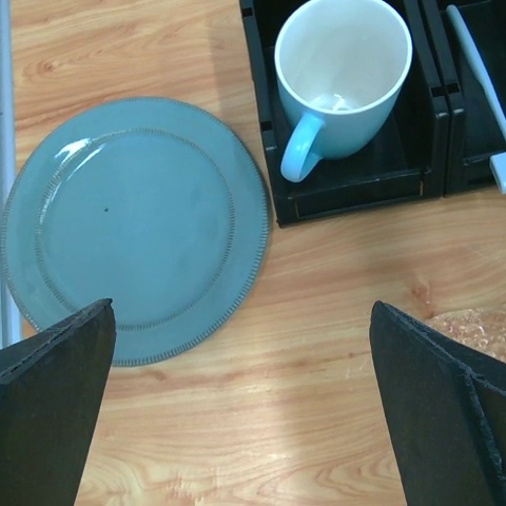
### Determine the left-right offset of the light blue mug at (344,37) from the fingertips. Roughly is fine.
right by 7 cm

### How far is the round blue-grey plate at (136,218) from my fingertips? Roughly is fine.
around 25 cm

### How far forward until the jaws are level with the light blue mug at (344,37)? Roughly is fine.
around 23 cm

